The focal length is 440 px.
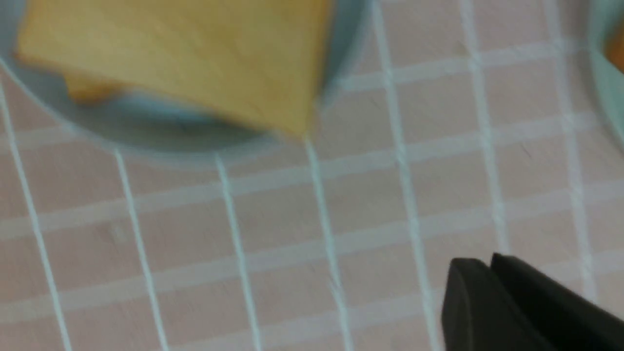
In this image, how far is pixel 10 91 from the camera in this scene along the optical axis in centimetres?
22.1

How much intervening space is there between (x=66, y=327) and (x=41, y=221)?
5.7 centimetres

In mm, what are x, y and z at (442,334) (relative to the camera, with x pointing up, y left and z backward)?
(-87, -71, -249)

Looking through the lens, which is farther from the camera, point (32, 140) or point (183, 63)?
point (32, 140)

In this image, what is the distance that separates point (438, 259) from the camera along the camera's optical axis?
0.812 feet

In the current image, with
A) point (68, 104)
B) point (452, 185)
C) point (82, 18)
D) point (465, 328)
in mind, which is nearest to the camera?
point (465, 328)

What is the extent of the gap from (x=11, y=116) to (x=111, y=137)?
54mm

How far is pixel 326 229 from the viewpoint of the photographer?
24.1 centimetres

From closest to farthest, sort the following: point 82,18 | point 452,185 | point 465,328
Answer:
point 465,328 < point 82,18 < point 452,185

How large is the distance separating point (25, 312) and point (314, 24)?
0.672ft

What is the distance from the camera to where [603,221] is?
256mm

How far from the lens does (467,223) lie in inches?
9.79

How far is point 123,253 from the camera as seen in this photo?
23.1 centimetres

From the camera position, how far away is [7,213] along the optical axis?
225 mm

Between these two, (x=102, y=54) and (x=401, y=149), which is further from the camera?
(x=401, y=149)

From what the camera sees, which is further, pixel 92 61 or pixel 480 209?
pixel 480 209

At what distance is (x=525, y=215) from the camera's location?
9.91 inches

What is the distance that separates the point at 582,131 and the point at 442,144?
0.083 metres

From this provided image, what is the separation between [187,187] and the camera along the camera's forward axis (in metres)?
0.233

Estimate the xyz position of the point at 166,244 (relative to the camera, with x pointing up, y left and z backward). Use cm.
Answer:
(-3.4, 7.8, -23.3)

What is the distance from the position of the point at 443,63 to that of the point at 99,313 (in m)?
0.228

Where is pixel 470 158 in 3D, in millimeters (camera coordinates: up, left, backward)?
(13, -87, -248)

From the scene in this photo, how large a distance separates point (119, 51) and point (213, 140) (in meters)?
0.061
